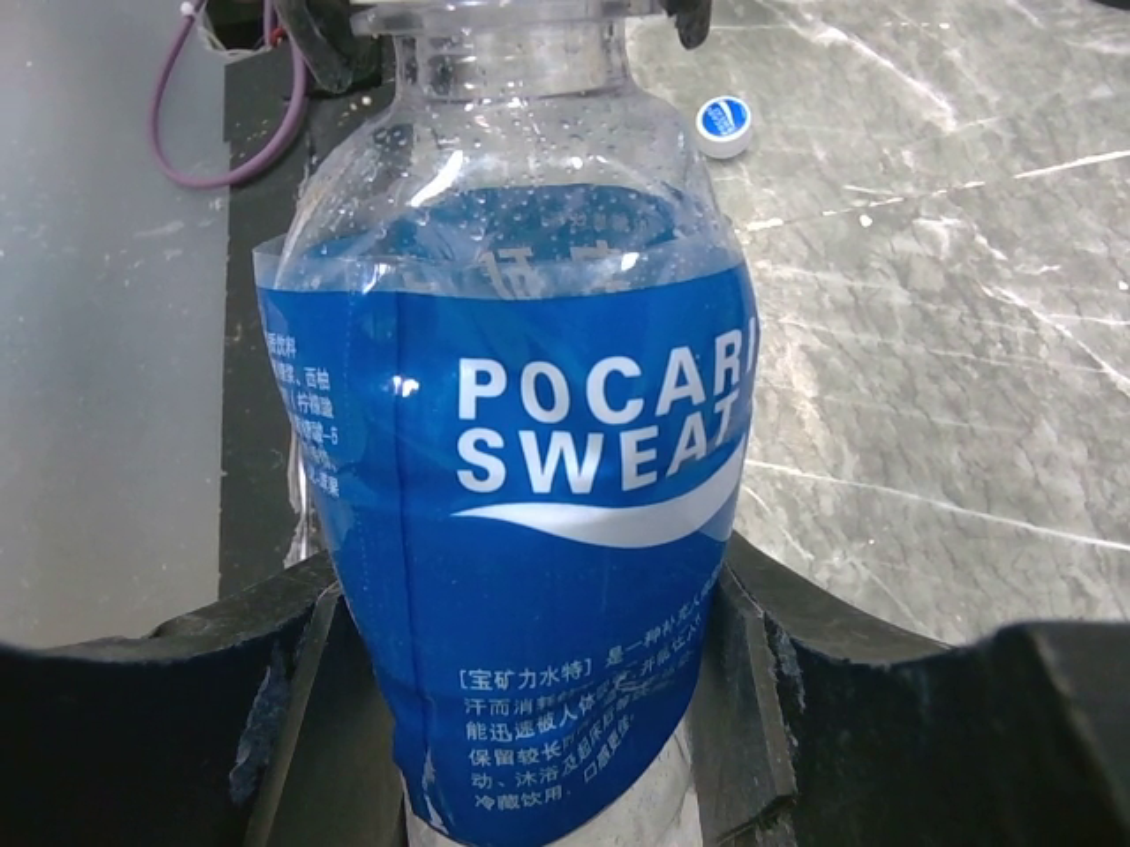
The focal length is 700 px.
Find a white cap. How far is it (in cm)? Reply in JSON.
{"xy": [724, 124], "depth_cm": 37.7}
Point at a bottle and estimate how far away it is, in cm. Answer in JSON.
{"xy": [507, 304], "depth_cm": 6.3}
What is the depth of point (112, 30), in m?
0.515
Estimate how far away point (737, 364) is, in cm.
7.3
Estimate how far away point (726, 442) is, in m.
0.074
